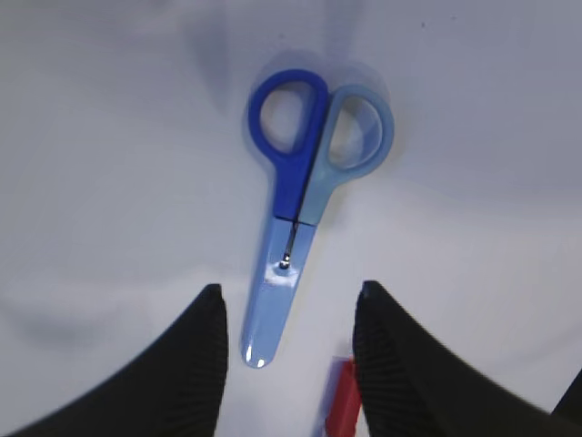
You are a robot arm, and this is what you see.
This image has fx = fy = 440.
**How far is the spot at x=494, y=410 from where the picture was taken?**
Relative to the camera, the spot at x=494, y=410 sits at a depth of 6.5 cm.

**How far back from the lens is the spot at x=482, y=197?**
The distance from the camera to the spot at x=482, y=197 comes out to 18.1 cm.

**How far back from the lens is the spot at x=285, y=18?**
In this image, the depth of the spot at x=285, y=18 is roughly 15.7 cm.

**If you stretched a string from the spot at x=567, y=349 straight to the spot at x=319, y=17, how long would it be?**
The Euclidean distance from the spot at x=567, y=349 to the spot at x=319, y=17 measures 18.2 cm.

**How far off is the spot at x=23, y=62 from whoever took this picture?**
The spot at x=23, y=62 appears at a camera distance of 15.7 cm.

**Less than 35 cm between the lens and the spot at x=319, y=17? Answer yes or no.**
Yes

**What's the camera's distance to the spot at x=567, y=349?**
The distance between the lens and the spot at x=567, y=349 is 20.5 cm.

